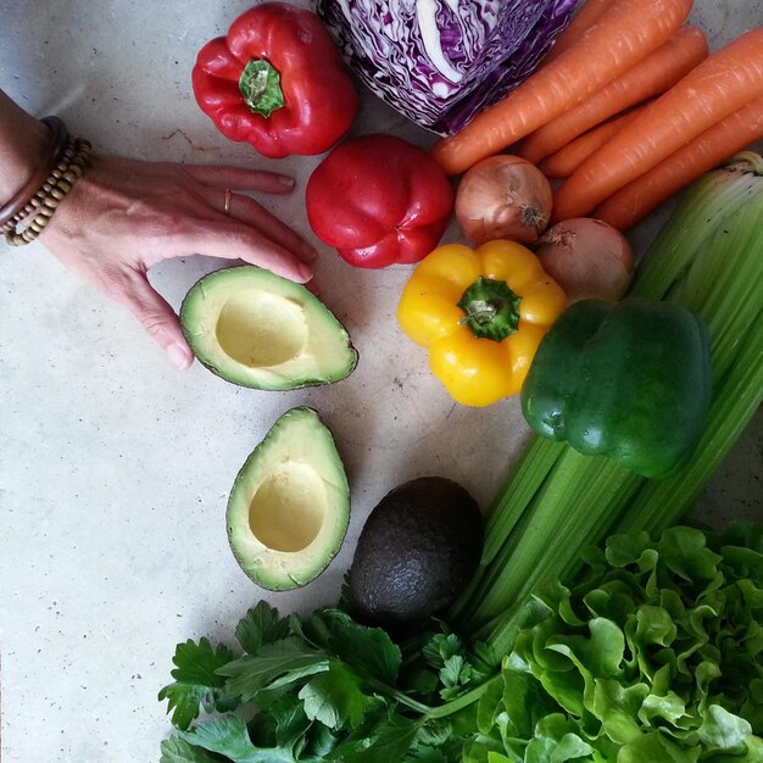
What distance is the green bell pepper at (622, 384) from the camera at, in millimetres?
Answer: 562 mm
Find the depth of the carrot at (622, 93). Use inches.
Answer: 25.3 in
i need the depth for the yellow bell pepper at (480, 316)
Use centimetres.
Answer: 60.4 cm
